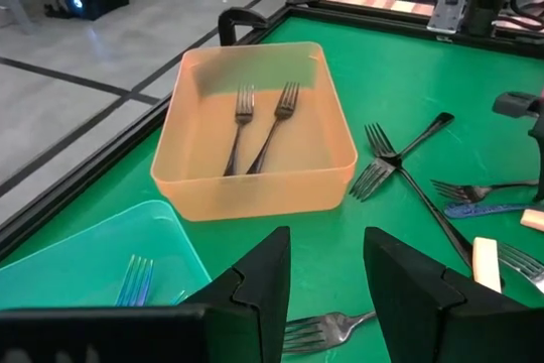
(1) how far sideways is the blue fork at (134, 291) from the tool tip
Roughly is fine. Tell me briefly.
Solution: Estimate: 15 cm to the left.
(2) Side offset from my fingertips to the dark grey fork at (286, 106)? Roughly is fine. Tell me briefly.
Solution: It's 3 cm to the left.
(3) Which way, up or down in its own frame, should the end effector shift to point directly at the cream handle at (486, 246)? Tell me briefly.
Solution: It's down.
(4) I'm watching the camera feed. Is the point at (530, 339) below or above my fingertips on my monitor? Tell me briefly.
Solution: In the image, the point at (530, 339) is below the fingertips.
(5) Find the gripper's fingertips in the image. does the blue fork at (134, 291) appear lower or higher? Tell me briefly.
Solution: The blue fork at (134, 291) is lower in the image.
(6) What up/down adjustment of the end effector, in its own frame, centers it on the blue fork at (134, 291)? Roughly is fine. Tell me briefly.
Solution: Shift 12 cm down.
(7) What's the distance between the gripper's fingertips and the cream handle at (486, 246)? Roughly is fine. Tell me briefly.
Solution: Estimated at 24 cm.
